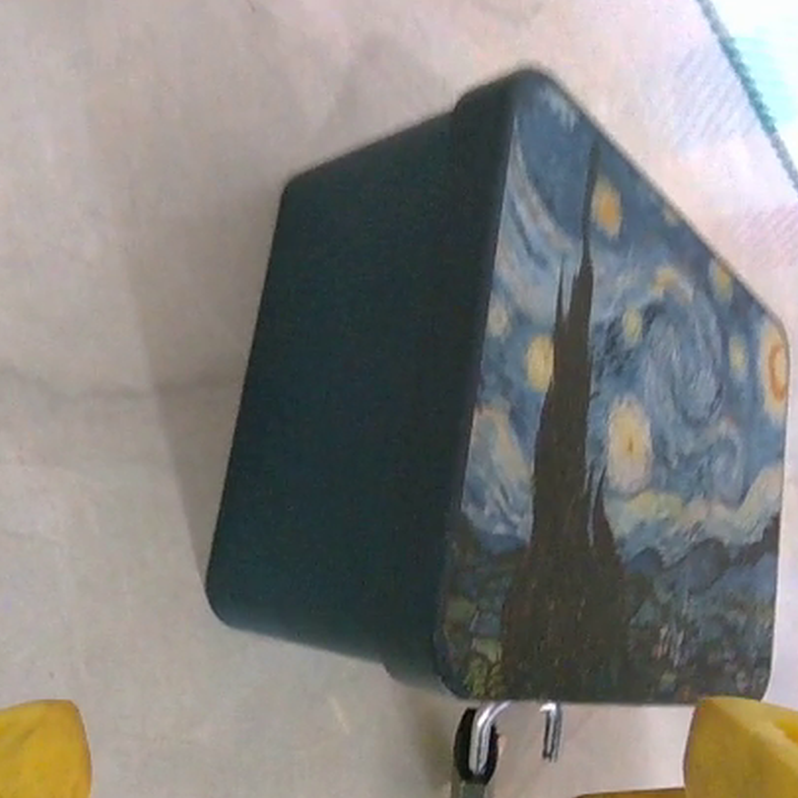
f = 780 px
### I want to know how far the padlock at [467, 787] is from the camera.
22.9 centimetres

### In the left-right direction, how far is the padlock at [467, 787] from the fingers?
Right 2.6 centimetres

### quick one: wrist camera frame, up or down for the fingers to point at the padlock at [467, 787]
Down

